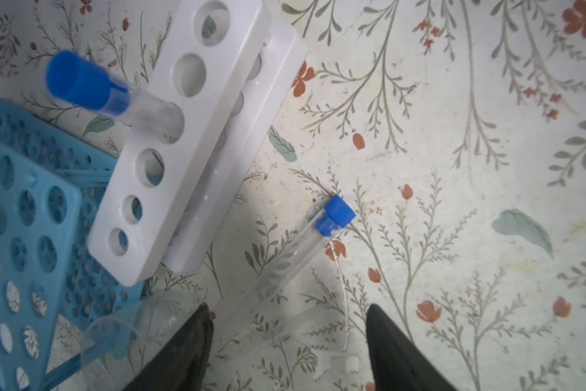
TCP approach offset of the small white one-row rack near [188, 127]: 0.040 m
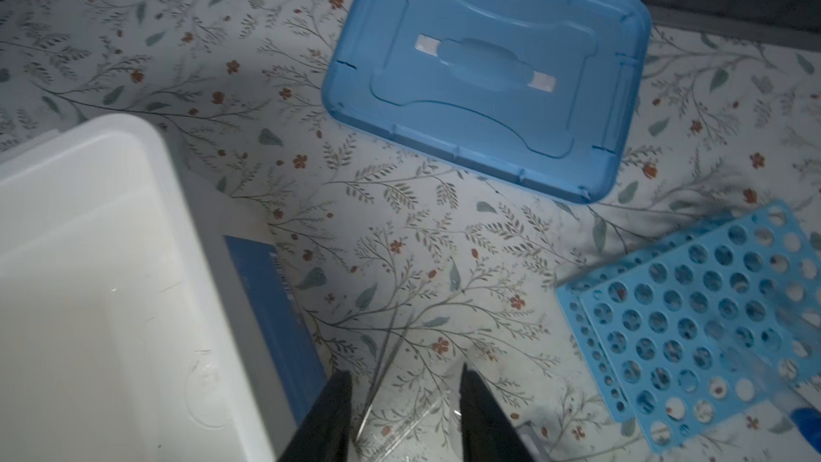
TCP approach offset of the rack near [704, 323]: 0.127 m
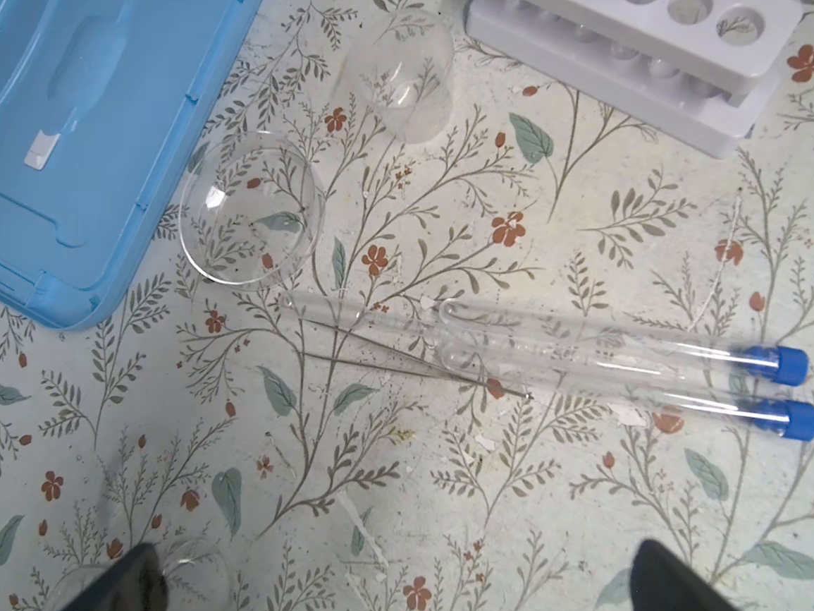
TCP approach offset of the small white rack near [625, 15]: 0.179 m
